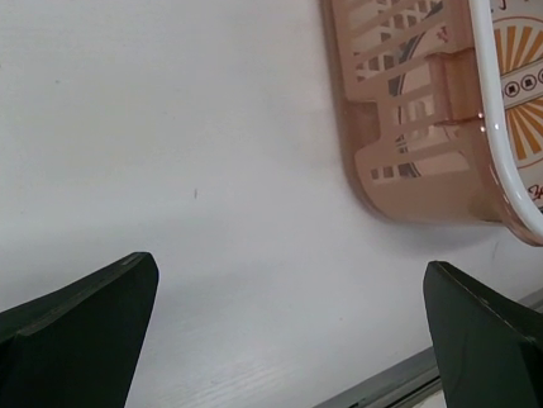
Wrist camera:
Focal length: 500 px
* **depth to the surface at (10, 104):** 0.288 m.
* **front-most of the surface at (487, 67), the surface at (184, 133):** The surface at (487, 67).
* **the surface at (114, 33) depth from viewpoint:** 0.332 m.
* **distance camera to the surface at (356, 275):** 0.439 m.
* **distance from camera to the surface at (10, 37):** 0.296 m.
